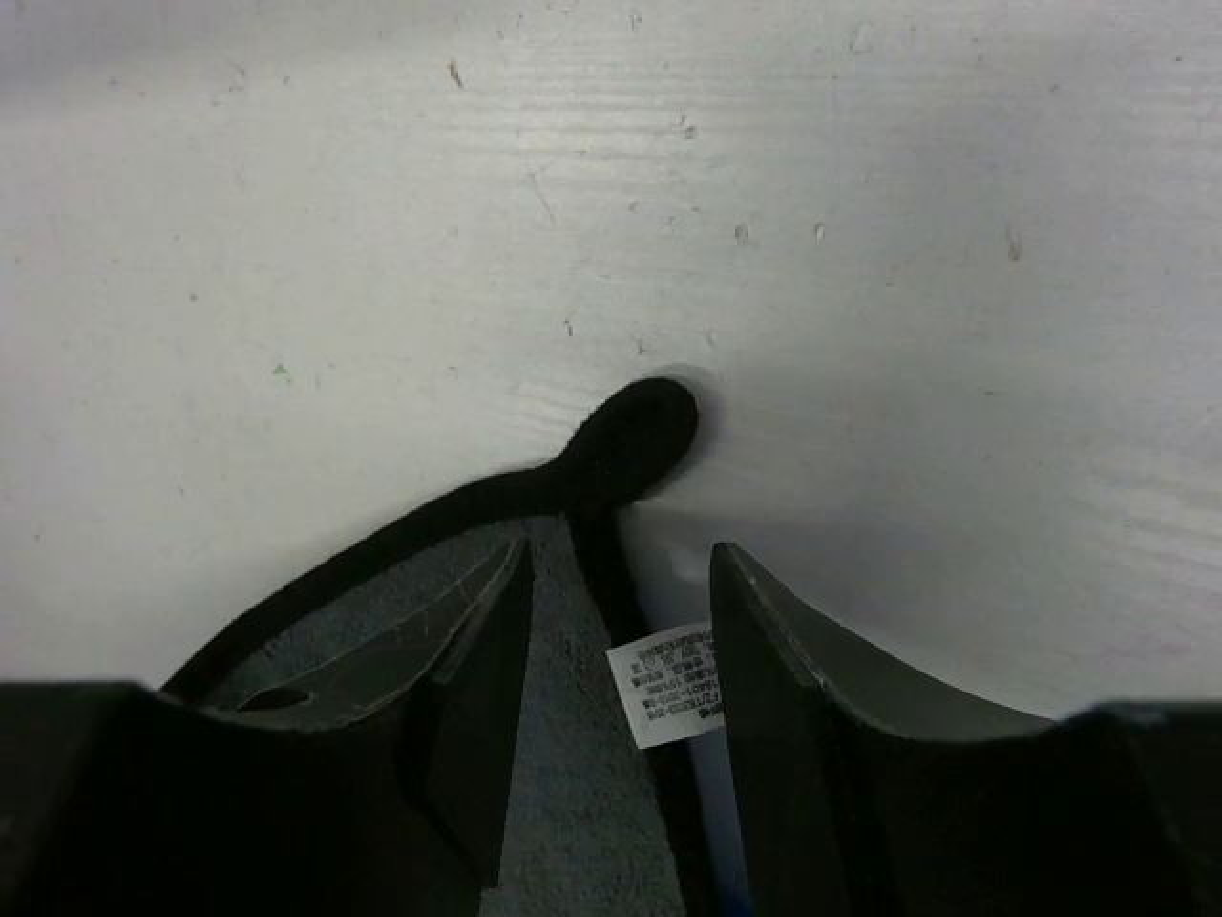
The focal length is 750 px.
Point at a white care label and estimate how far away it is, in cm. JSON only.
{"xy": [663, 673], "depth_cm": 15.1}
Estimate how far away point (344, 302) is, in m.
0.176
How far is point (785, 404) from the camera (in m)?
0.141
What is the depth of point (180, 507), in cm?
22.9
